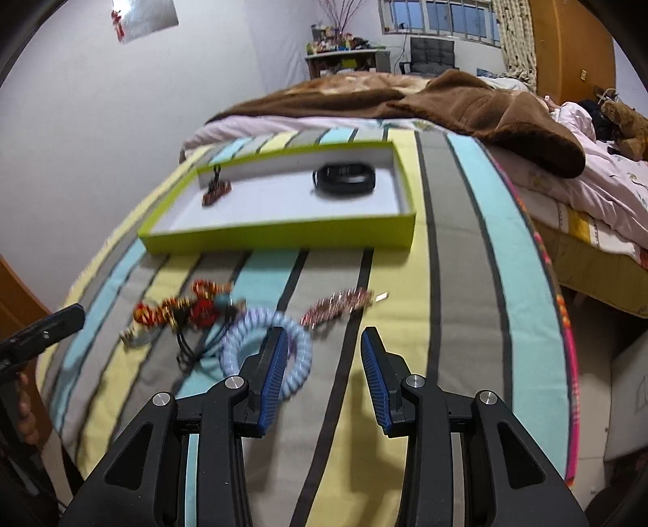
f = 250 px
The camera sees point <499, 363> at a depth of 11.5cm.
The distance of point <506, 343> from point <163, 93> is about 164.7cm.
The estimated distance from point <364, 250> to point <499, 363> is 13.0cm.
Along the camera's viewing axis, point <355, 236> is 18.5cm out.
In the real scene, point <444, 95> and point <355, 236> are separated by 66.3cm, point to point.
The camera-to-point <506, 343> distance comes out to 12.2cm.
